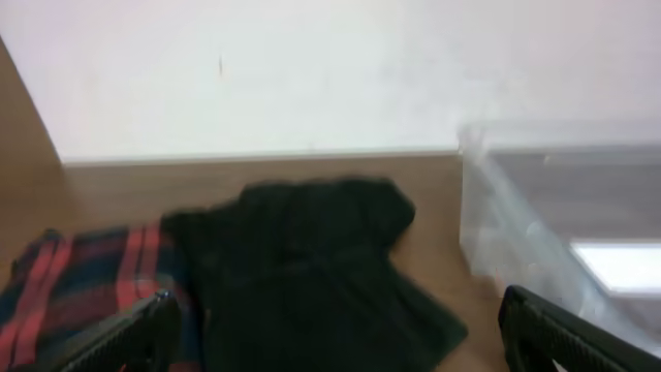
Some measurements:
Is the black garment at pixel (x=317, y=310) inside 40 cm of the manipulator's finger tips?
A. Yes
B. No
A
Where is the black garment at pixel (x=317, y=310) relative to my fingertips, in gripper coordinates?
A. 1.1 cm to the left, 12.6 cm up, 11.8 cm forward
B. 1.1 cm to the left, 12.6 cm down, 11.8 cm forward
B
